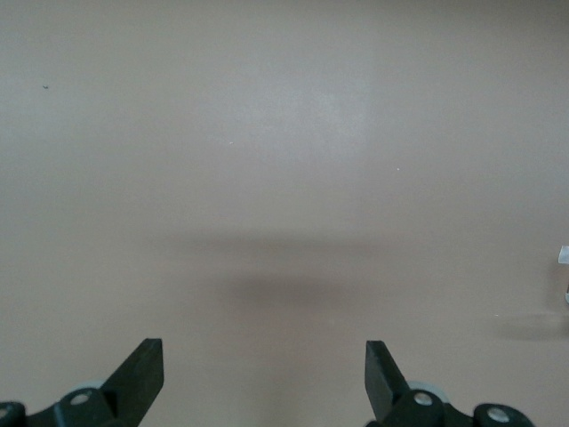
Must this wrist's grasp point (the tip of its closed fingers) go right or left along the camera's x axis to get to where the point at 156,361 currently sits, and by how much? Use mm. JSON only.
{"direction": "left", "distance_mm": 45}

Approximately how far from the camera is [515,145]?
0.546 m

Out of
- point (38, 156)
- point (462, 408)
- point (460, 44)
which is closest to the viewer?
point (460, 44)

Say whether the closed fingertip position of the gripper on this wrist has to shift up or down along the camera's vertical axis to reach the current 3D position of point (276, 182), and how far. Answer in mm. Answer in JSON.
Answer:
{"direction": "up", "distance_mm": 119}

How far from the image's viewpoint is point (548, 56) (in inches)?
20.60

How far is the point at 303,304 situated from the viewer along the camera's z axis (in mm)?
600

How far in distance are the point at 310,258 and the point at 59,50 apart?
527 mm

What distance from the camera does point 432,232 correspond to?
0.572m

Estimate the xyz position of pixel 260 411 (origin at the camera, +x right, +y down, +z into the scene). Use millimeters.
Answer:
(-51, 361, 636)

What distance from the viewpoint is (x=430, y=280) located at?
1.920 ft

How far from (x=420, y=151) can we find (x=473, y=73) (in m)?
0.142

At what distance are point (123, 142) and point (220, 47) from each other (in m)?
0.222

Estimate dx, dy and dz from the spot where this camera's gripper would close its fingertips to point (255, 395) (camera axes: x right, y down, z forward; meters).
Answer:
(-0.048, 0.266, 0.467)

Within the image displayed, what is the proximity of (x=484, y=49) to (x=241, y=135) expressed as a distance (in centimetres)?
39.8

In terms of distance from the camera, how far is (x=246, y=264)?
1.942 feet

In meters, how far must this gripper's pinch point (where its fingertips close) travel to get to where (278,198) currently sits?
0.418

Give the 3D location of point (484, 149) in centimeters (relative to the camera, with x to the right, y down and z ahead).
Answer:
(31.6, -10.8, 54.8)

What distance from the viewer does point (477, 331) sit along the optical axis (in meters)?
0.597

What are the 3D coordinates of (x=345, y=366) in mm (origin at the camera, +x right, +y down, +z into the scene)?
(104, 268, 616)

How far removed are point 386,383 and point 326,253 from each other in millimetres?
469

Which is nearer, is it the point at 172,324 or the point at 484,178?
the point at 484,178

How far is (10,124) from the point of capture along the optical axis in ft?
1.858

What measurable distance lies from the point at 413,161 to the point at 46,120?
60.6cm

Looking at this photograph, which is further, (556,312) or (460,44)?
(556,312)

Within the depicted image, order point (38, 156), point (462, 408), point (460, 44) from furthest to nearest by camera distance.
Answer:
point (462, 408)
point (38, 156)
point (460, 44)

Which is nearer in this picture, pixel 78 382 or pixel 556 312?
pixel 556 312

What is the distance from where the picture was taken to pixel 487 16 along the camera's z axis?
1.696ft
